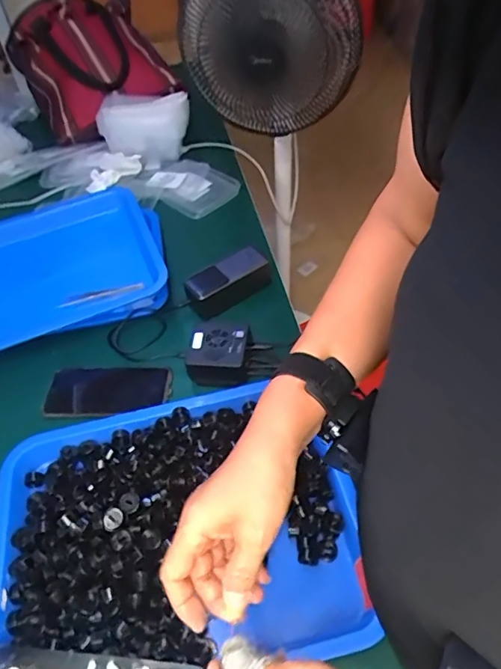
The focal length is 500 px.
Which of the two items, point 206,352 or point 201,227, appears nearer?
point 206,352

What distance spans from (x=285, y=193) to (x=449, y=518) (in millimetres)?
974

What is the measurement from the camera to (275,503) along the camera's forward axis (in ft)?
1.104

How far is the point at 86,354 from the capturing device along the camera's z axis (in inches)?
27.56

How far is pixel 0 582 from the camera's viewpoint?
19.76 inches

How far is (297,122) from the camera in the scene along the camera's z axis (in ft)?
2.893

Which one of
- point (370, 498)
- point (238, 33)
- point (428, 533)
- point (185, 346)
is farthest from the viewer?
point (238, 33)

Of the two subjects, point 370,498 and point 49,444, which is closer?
point 370,498

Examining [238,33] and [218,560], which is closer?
[218,560]

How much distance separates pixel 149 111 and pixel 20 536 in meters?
0.710

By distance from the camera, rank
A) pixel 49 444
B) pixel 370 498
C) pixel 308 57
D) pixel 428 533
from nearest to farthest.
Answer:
pixel 428 533, pixel 370 498, pixel 49 444, pixel 308 57

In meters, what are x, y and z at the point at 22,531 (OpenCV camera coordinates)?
(-0.244, 0.211, 0.533)

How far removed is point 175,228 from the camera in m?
0.864

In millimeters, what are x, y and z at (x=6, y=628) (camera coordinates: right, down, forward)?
(-236, 284, 481)

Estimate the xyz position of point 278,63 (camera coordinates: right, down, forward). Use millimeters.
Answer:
(47, -457, 842)

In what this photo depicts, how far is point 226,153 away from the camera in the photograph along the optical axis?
1.048m

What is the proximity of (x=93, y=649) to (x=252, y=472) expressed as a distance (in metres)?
0.278

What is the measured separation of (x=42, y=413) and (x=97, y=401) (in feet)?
0.228

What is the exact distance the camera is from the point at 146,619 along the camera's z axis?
0.463m

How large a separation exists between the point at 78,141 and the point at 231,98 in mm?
296

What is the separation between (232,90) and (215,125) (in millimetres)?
207

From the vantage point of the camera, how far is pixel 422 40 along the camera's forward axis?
281mm

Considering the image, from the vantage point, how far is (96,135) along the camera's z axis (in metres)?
0.903
